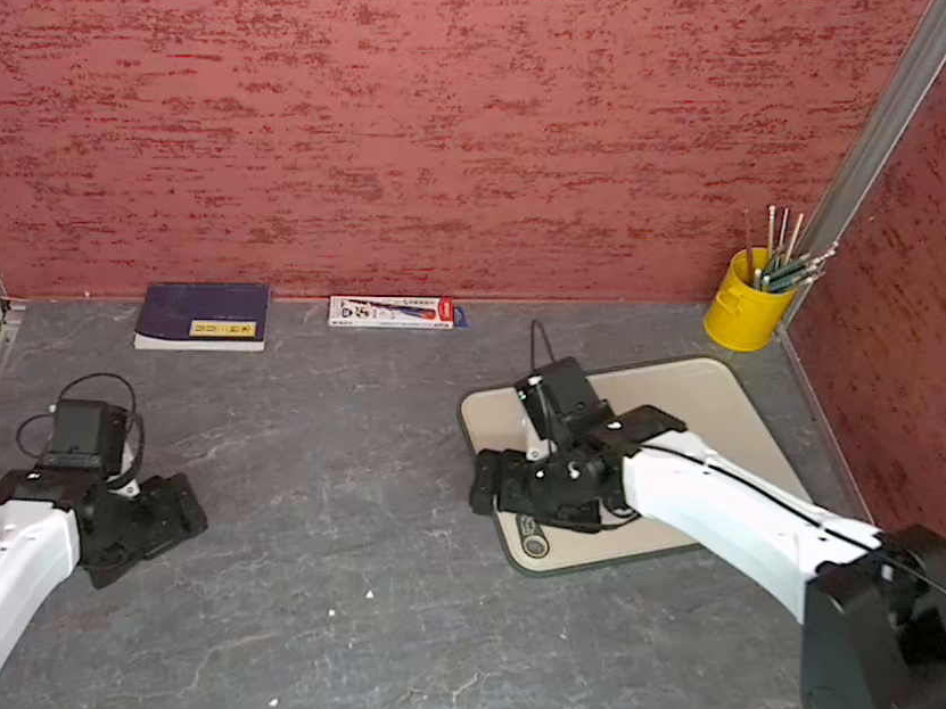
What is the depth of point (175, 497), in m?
0.819
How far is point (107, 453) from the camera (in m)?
0.724
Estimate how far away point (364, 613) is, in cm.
93.0
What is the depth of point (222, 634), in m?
0.911
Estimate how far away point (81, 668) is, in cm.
88.5
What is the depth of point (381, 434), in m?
1.094
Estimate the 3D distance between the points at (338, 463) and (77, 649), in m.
0.372
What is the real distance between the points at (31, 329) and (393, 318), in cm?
53.3
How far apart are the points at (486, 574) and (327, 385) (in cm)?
34.2
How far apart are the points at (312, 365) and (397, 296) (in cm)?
19.0
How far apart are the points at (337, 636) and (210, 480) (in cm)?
26.0
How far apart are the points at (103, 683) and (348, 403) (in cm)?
46.0
